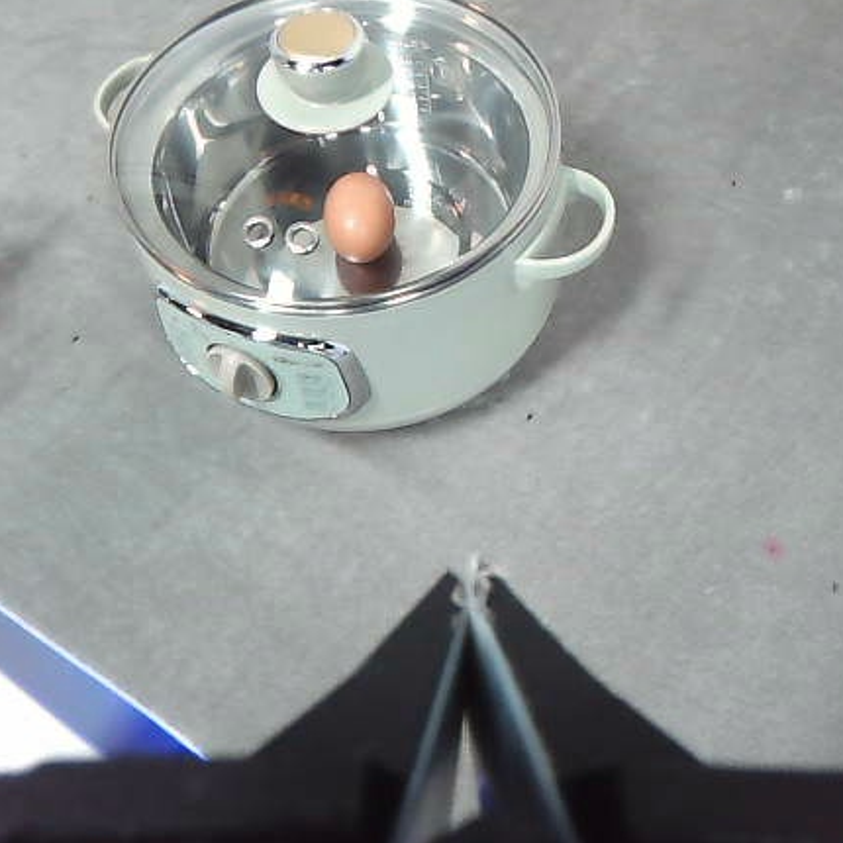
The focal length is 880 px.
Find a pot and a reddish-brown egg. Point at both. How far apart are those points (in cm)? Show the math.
Pot: at (349, 328), depth ≈ 42.6 cm
Reddish-brown egg: at (359, 214), depth ≈ 49.6 cm
Difference in the image plane ≈ 7.1 cm
Depth difference = 49.6 - 42.6 = 7.0 cm
Total distance = sqrt(difference in the image plane^2 + depth difference^2) = sqrt(7.1^2 + 7.0^2) = 10.0 cm
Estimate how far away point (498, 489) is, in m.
0.514
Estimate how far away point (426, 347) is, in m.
0.453
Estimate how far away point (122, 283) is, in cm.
59.2
